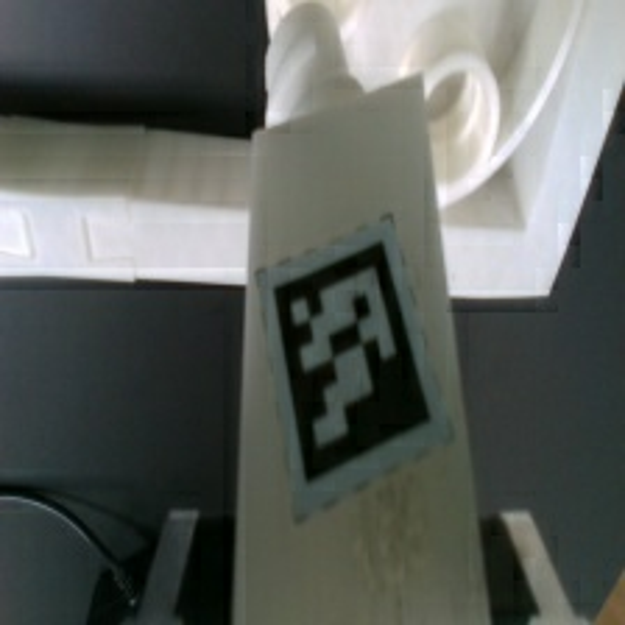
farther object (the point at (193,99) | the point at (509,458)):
The point at (509,458)
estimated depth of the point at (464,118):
16.5 centimetres
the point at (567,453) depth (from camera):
28.5 centimetres
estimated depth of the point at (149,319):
21.7 centimetres
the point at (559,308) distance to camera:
23.5 centimetres
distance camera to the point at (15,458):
24.7 centimetres
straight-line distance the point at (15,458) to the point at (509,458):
29.4 centimetres
